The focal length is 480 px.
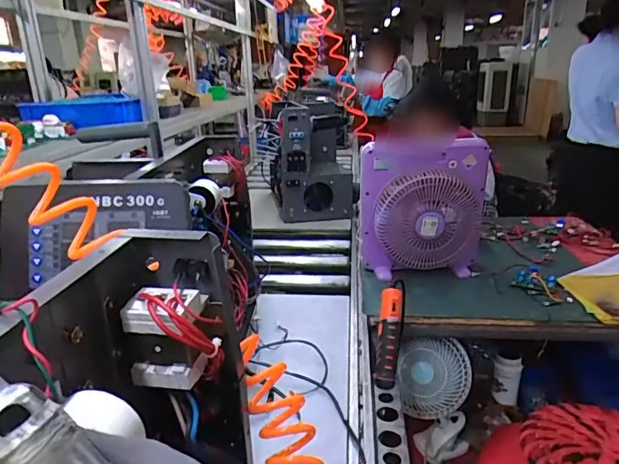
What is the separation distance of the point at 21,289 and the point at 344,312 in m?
0.698

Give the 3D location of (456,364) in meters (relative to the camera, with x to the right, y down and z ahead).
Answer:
(0.348, 0.314, 1.130)

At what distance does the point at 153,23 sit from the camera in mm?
2301

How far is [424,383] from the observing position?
3.690 ft

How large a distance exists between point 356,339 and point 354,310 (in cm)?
12.4

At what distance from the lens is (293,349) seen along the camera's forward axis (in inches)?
38.41

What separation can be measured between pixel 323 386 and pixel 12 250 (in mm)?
549

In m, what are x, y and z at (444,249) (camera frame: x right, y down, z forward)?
(0.338, 0.043, 1.195)

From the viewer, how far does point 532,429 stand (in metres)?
0.943

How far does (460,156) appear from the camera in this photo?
1.141 metres

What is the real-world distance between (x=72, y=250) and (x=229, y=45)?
98.80 inches

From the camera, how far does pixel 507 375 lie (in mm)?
1293

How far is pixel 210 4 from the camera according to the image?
2.310m

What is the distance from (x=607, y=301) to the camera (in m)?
1.063

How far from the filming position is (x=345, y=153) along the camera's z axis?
2759mm

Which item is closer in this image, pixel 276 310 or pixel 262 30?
pixel 276 310

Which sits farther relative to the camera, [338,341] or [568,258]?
[568,258]

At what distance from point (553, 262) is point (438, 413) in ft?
1.705

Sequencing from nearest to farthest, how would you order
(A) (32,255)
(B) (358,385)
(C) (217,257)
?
(C) (217,257) < (A) (32,255) < (B) (358,385)

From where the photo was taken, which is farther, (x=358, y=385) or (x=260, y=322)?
(x=260, y=322)

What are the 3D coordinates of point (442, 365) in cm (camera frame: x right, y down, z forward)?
(31.4, 31.5, 112.8)

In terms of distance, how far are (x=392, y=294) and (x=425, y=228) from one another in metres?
0.280

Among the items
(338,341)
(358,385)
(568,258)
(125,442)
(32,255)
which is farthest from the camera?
(568,258)
